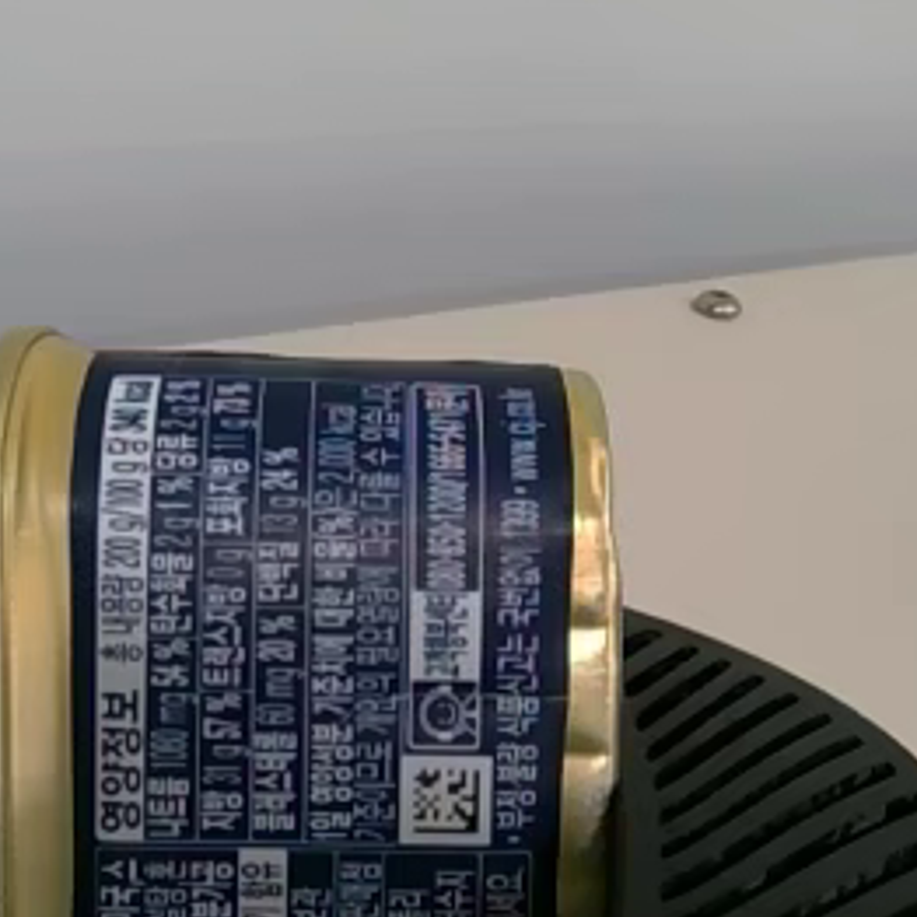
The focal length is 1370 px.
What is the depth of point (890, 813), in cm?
10.1
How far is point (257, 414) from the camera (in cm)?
10.3
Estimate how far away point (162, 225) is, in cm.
36.9
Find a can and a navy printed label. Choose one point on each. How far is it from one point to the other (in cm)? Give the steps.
Can: pixel (54, 397), depth ≈ 10.1 cm
Navy printed label: pixel (320, 547), depth ≈ 10.0 cm
Difference in the image plane ≈ 2.3 cm
Depth difference = 10.1 − 10.0 = 0.1 cm
Straight-line distance = √(difference in the image plane² + depth difference²) = √(2.3² + 0.1²) = 2.3 cm
